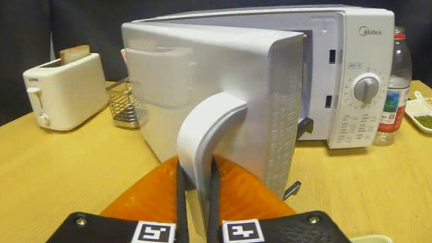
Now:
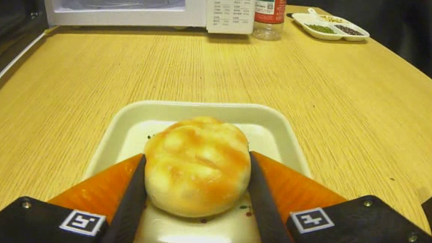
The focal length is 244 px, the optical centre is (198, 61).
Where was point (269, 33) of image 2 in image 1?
[385, 138]
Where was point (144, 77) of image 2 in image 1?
hidden
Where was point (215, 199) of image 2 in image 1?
out of view
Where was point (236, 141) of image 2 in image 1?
out of view
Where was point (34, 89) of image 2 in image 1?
hidden
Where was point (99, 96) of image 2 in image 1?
hidden
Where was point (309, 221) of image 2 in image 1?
on the gripper
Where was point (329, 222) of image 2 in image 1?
on the gripper
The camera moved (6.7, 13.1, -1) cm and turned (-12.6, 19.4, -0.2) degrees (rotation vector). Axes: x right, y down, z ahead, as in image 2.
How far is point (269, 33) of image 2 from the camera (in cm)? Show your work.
In image 1: (385, 138)
Lens distortion: too large to triangulate
Estimated depth: about 41.5 cm
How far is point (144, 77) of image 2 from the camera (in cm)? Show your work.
In image 1: hidden, so can't triangulate
Estimated depth: about 28.9 cm
